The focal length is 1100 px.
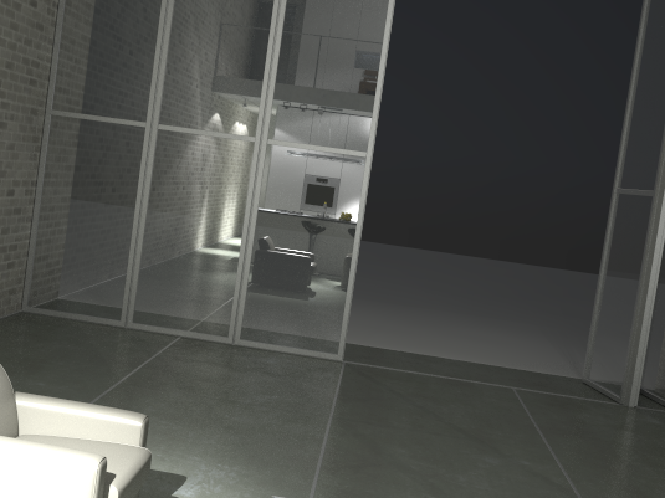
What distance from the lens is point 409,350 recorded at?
475 inches

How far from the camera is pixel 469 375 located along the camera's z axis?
11.0 meters

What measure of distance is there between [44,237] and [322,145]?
2907mm

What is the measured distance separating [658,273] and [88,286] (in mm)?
5453

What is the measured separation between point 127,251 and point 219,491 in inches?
204

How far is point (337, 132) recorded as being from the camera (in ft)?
34.7

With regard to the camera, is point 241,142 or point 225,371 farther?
point 241,142

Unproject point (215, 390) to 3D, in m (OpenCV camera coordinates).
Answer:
(-0.91, 1.10, 8.51)

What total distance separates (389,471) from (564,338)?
349 inches

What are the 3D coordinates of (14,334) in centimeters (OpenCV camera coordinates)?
(-281, 76, 957)

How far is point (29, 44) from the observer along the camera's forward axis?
997 centimetres

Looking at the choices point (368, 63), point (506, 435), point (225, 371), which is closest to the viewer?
point (506, 435)

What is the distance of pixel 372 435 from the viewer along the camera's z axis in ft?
25.6

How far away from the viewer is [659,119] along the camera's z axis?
10638 mm

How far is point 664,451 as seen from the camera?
877cm

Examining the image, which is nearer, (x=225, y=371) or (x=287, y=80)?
(x=225, y=371)

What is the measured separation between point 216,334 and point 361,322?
3450 millimetres

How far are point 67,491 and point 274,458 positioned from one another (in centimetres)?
261

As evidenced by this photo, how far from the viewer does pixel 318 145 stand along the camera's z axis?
1060cm

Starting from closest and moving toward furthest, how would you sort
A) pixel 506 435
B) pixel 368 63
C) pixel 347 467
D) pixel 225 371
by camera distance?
pixel 347 467 → pixel 506 435 → pixel 225 371 → pixel 368 63

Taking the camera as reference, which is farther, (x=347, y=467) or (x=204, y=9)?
(x=204, y=9)

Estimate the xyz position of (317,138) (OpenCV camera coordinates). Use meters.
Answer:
(-0.15, -1.06, 10.59)

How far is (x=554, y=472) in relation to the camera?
7.53 metres
